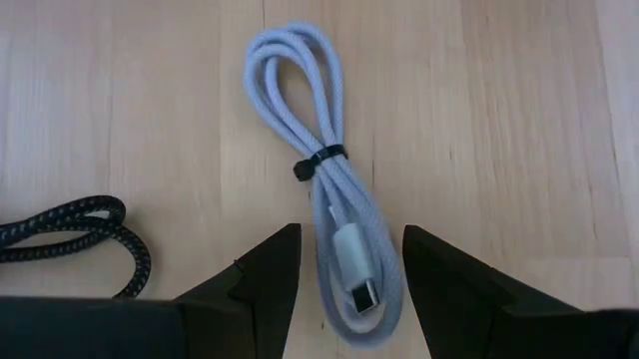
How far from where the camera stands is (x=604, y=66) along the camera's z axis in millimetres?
130

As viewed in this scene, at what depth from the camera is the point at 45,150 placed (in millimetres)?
136

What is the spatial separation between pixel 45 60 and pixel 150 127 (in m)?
0.060

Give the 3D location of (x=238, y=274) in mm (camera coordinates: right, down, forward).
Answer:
(-18, 19, 68)

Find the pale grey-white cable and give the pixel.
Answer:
[329, 213]

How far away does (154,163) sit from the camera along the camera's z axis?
0.429 feet

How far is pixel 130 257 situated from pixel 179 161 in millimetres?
44

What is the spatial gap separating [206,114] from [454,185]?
0.336ft

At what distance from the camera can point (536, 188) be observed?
124mm

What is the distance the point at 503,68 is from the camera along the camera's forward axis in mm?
130

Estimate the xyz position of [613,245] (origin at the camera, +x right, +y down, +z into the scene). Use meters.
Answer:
(0.110, 0.024, 0.120)

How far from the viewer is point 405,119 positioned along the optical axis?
0.420 ft

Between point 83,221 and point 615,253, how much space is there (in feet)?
0.650

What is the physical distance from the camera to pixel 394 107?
5.07 inches

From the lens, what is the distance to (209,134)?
12.9cm
